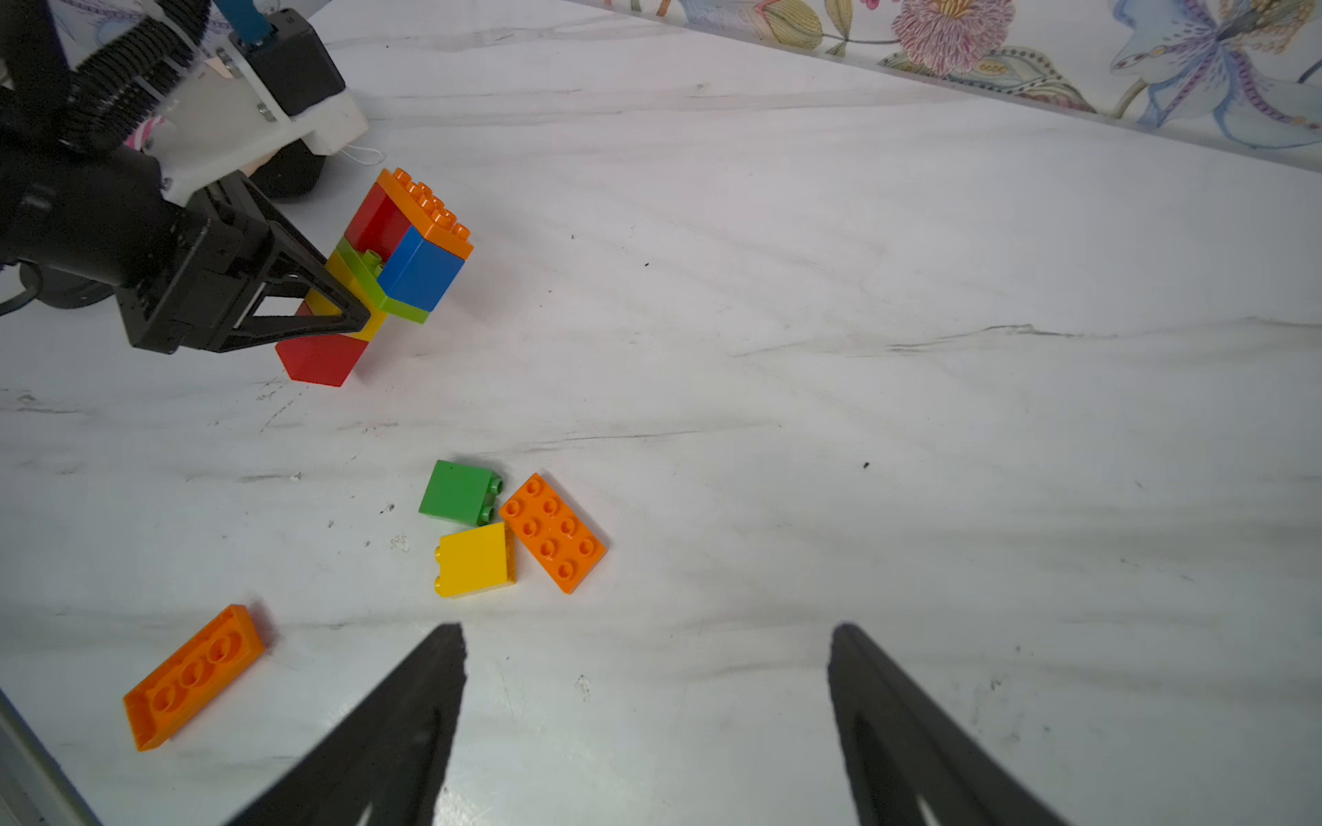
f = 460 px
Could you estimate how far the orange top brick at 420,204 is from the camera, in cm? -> 26.9 centimeters.
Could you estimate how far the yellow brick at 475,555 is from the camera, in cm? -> 26.4 centimeters.
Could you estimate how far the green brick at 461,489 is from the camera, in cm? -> 28.2 centimeters.
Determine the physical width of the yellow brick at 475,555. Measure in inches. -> 1.7 inches.
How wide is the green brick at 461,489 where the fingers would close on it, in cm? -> 4.3 centimeters.
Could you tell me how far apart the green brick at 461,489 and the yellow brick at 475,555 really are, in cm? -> 3.9 centimeters.
